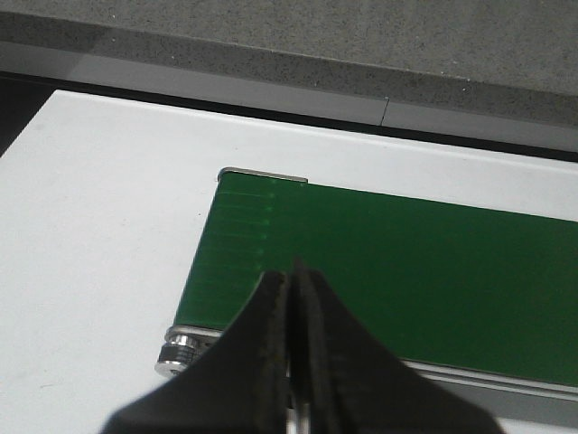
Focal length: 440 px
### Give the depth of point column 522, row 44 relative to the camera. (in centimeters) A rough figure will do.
55 centimeters

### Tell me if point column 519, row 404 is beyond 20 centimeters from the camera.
Yes

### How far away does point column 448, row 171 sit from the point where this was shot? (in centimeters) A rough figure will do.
53 centimeters

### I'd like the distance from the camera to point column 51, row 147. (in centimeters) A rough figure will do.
49 centimeters

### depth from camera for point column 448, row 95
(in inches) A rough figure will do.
20 inches

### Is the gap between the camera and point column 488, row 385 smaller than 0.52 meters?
Yes

